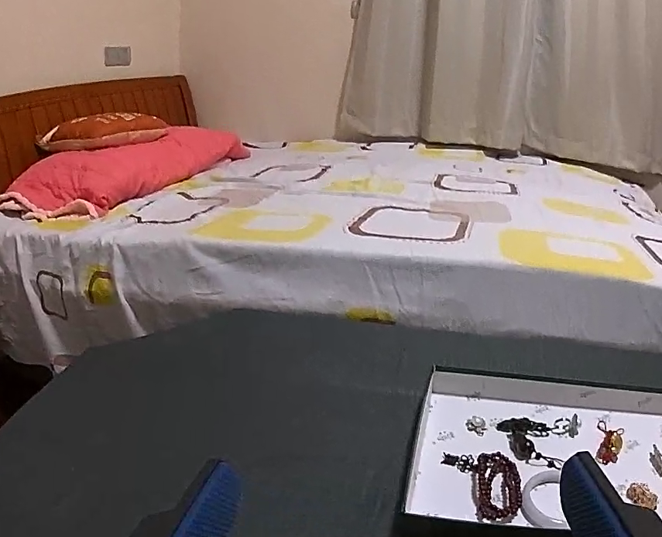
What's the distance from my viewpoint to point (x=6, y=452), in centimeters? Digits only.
41.8
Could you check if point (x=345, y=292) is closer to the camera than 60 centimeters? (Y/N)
N.
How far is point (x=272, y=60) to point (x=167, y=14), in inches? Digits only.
24.5
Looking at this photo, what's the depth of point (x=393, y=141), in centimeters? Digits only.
206.5
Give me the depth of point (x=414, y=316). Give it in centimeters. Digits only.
71.6
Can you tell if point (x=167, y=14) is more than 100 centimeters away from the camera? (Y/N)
Y.
